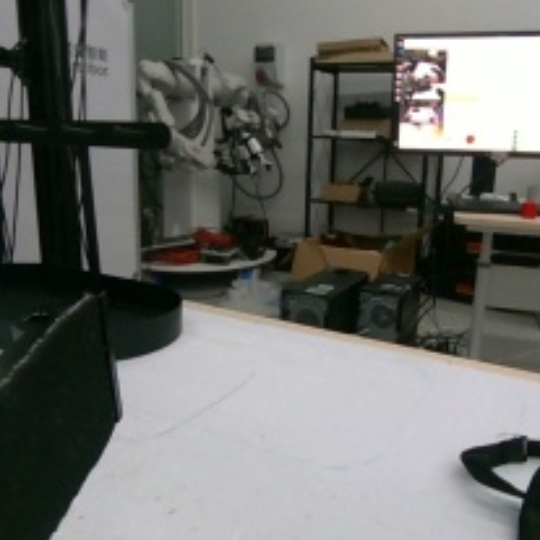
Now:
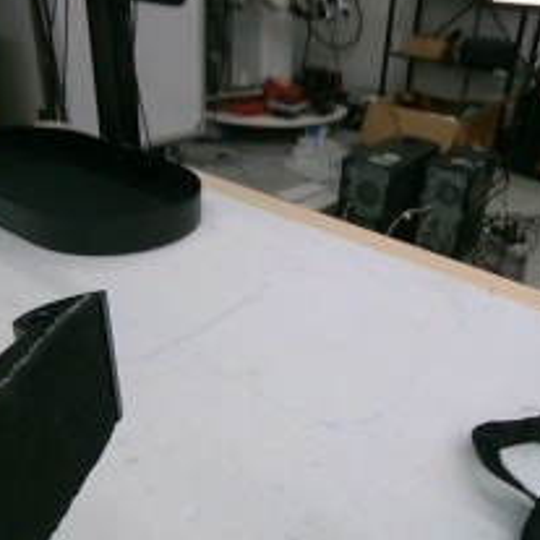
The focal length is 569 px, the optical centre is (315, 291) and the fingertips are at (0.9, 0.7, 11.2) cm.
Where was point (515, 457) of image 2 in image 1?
[500, 472]
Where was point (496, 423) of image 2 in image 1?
[479, 448]
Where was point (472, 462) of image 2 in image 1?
[465, 481]
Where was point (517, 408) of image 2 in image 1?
[493, 436]
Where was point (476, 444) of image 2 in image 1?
[465, 464]
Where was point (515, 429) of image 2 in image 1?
[494, 452]
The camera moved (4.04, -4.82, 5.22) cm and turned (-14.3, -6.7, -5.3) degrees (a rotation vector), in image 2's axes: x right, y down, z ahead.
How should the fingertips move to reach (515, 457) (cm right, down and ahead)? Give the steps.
In image 1: (500, 472)
Lens distortion: small
Without the rotation = (500, 472) rotated by (14.3, 6.7, 5.3) degrees = (554, 348)
Disparity in y = 348 - 457 = -109 px
Pixels from centre = 348 - 291 = 57 px
Depth = (focal length × move down - pixels from centre × move ahead) / disparity = (569 × (-4.82) - 57 × 5.22) / (-109) = (-2742.58 - 297.54) / (-109) = -3040.12 / (-109) = 27.9 cm
Right of the camera = (x - centre x) × depth / focal length = (515 - 315) × 27.9 / 569 = 9.8 cm
Down from the camera = (y - centre y) × depth / focal length = (457 - 291) × 27.9 / 569 = 8.1 cm
From the fingertips = (right, down, depth) - fingertips = (9.8, 8.1, 27.9) - (0.9, 0.7, 11.2) = (8.9, 7.4, 16.7) cm
Would closing now pinch that exact spot? no
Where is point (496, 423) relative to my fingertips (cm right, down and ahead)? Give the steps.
In image 1: (479, 448)
Lens distortion: small
Without the rotation = (479, 448) rotated by (14.3, 6.7, 5.3) degrees = (537, 323)
Disparity in y = 323 - 423 = -100 px
Pixels from centre = 323 - 291 = 32 px
Depth = (focal length × move down - pixels from centre × move ahead) / disparity = (569 × (-4.82) - 32 × 5.22) / (-100) = (-2742.58 - 167.04) / (-100) = -2909.62 / (-100) = 29.1 cm
Right of the camera = (x - centre x) × depth / focal length = (496 - 315) × 29.1 / 569 = 9.3 cm
Down from the camera = (y - centre y) × depth / focal length = (423 - 291) × 29.1 / 569 = 6.8 cm
From the fingertips = (right, down, depth) - fingertips = (9.3, 6.8, 29.1) - (0.9, 0.7, 11.2) = (8.4, 6.1, 17.9) cm
Would closing now pinch that exact spot? no
